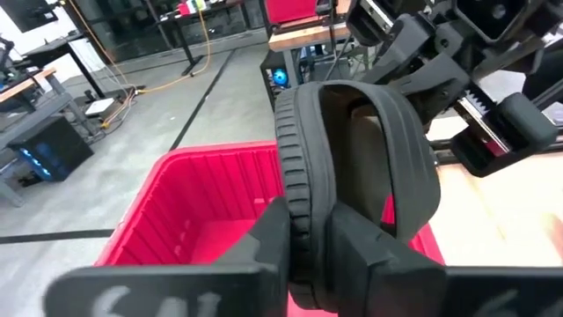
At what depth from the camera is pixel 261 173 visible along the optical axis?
0.574m

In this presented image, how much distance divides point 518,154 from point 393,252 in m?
0.190

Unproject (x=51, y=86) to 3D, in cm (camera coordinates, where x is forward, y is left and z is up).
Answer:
(297.9, 245.5, 78.7)

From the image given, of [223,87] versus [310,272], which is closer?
[310,272]

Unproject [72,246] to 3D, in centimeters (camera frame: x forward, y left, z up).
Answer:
(201.2, 150.7, -60.7)

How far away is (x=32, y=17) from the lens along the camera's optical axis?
9.613ft

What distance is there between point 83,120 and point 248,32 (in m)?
2.966

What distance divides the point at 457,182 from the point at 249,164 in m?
0.473

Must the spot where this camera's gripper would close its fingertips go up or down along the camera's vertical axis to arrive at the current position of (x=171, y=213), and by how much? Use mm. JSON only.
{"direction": "down", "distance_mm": 83}

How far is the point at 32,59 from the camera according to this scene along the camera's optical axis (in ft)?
9.770

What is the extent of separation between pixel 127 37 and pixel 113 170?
3.494 metres

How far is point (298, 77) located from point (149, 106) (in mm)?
2486

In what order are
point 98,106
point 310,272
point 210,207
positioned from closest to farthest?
point 310,272 < point 210,207 < point 98,106

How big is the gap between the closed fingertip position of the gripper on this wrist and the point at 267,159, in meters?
0.445

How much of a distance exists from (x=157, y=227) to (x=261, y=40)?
4876 millimetres

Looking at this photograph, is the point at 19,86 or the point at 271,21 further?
the point at 19,86

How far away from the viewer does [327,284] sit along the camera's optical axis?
90 mm

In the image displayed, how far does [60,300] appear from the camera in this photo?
0.114 feet

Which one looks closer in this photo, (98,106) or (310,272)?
(310,272)

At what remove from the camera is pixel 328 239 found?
0.298 ft

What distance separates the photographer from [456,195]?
0.617 meters

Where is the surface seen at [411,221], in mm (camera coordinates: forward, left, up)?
(121, -55, -26)

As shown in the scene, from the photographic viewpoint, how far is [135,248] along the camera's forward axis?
1.453 ft

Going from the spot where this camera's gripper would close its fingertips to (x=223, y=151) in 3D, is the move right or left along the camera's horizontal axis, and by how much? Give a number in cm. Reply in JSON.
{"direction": "left", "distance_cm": 12.5}

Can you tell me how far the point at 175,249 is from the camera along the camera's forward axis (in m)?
0.551

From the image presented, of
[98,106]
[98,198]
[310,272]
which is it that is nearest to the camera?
[310,272]

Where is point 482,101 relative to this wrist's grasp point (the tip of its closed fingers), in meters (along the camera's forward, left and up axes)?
(0.101, -0.139, 0.063)
